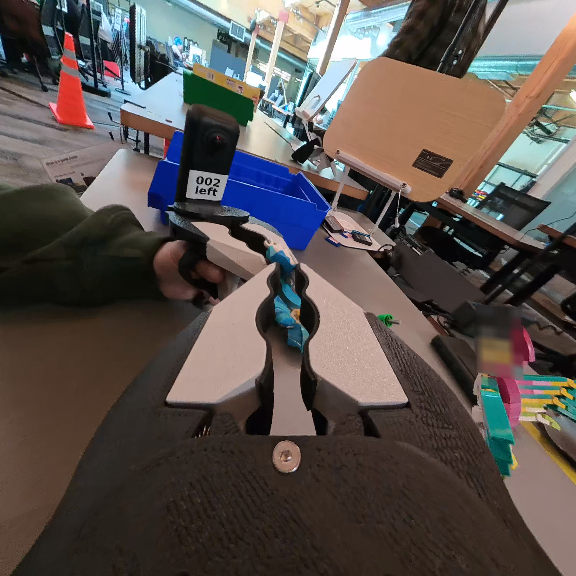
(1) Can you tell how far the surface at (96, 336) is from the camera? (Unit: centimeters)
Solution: 22.4 cm
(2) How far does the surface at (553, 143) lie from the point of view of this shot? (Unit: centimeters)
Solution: 303.2 cm
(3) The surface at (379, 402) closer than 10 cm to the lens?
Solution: yes
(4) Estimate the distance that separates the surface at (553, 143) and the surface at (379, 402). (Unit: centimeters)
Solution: 479.7 cm
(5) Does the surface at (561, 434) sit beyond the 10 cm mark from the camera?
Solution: yes
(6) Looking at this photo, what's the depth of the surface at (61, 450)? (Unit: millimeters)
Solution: 160 mm
